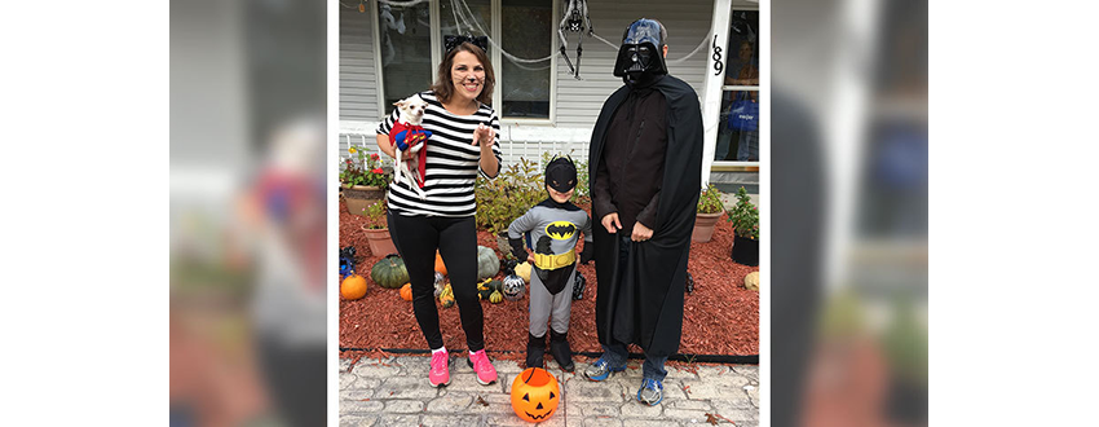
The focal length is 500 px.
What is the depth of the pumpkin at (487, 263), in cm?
446.1
